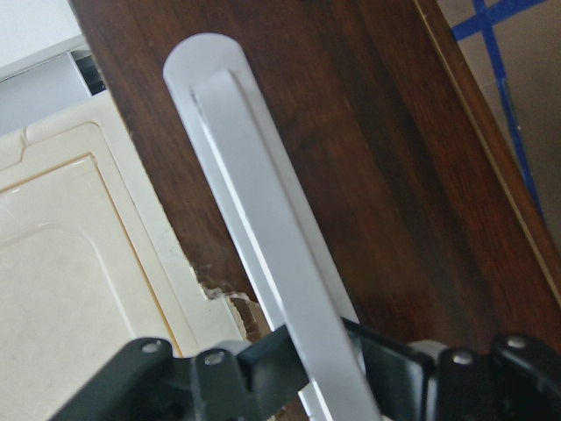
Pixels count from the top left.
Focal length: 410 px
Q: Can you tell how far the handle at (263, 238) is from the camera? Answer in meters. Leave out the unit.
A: 0.123
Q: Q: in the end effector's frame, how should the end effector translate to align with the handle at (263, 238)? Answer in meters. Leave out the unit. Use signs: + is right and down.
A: -0.018, -0.037
